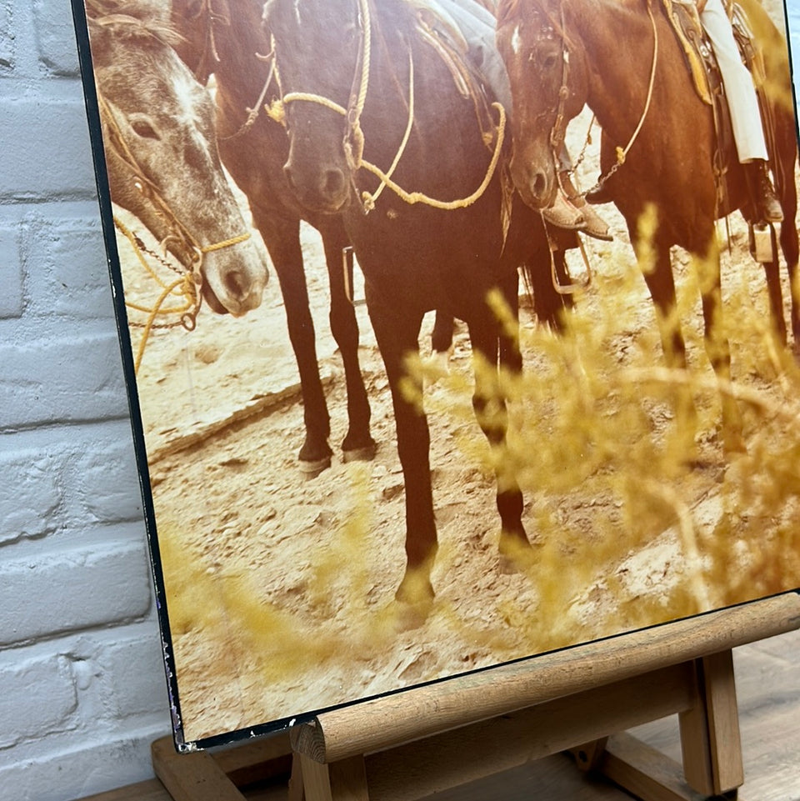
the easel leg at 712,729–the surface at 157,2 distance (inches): 18.2
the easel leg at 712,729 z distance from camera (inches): 28.6
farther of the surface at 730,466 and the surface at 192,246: surface at 730,466
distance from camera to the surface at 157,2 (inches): 23.2
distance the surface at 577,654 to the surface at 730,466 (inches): 5.3
